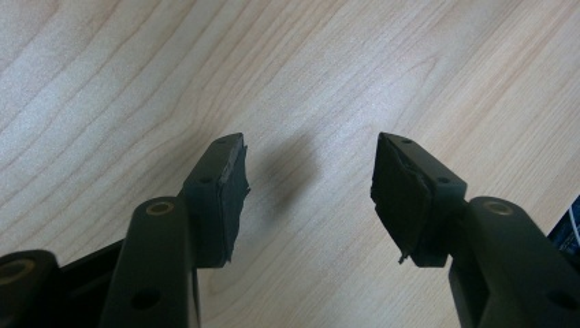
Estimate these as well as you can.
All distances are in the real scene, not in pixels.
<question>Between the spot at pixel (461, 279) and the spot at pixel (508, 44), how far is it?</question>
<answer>5.8 in.</answer>
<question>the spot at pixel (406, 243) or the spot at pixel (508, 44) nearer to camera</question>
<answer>The spot at pixel (406, 243).</answer>
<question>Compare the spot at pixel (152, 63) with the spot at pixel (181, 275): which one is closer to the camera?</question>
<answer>The spot at pixel (181, 275).</answer>
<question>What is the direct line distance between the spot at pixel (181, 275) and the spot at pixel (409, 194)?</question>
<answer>2.4 in.</answer>
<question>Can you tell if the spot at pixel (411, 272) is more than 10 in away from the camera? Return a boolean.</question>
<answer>False</answer>
